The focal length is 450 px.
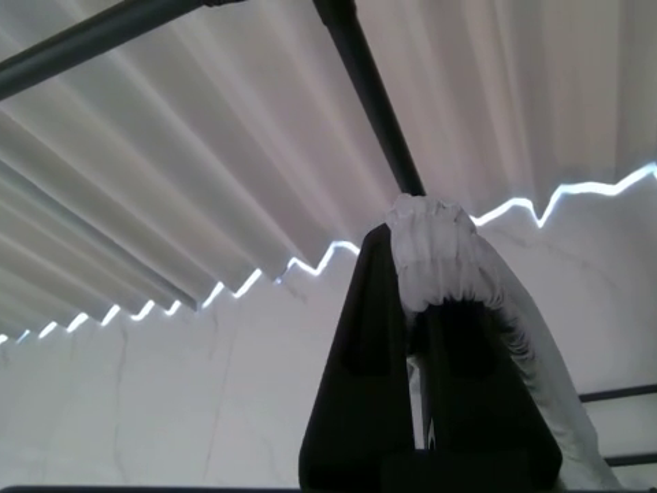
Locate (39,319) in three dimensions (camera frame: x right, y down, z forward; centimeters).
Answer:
(-125.9, 32.0, 201.3)

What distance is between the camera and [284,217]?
56.91 inches

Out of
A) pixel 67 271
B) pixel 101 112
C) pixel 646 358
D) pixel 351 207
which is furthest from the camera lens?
pixel 67 271

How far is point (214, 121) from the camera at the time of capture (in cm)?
115.7

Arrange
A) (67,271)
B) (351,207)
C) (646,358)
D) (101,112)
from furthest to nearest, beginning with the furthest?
(67,271) > (351,207) > (101,112) > (646,358)

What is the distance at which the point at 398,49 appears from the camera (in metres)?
0.994

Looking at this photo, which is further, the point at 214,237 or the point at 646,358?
the point at 214,237

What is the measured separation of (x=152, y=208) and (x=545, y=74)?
1163 mm

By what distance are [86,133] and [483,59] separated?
1008 mm

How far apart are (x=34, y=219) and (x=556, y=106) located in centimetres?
156.4

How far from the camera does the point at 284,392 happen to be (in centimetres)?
138.7

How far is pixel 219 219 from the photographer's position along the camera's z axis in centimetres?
143.9

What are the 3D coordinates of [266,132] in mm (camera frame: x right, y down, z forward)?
(-164, -304, 1195)

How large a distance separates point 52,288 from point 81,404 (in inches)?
18.24

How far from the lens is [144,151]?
48.11 inches

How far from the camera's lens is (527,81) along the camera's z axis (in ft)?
3.392

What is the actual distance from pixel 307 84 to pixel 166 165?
0.476 m

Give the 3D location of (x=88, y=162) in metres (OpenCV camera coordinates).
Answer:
(-0.653, -0.230, 1.254)

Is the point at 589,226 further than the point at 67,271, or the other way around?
the point at 67,271

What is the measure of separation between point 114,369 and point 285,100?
4.231 feet

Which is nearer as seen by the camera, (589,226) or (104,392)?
(589,226)

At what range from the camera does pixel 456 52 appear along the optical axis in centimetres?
99.0

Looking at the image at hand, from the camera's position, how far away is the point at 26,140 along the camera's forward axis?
1.198 metres
